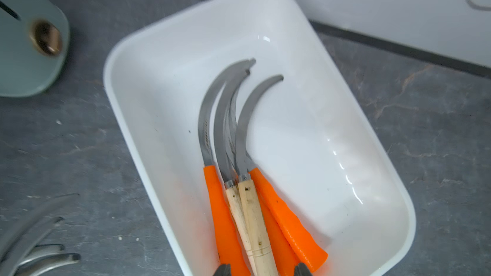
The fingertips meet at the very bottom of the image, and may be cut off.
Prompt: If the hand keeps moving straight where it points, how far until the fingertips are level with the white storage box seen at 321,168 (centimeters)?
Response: 19.3

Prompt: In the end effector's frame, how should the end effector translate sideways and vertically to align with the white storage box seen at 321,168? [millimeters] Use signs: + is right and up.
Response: [84, -49]

